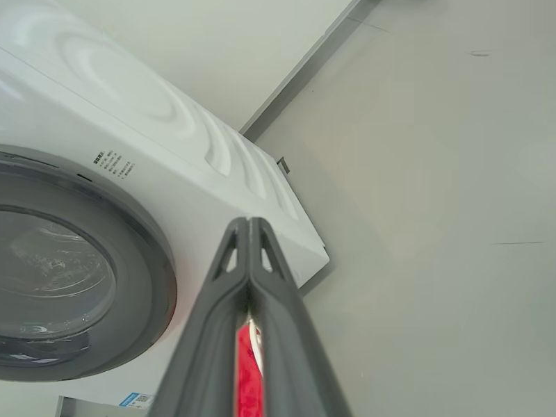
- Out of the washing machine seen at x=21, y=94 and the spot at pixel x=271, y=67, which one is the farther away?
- The spot at pixel x=271, y=67
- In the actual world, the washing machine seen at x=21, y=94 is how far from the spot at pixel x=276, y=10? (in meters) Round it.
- 0.76 m
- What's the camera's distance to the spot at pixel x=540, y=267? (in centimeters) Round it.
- 45 cm
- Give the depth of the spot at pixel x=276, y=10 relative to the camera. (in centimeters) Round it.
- 93 cm
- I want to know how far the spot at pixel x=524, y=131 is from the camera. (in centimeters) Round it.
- 56 cm
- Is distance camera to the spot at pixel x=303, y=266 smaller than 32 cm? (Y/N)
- N
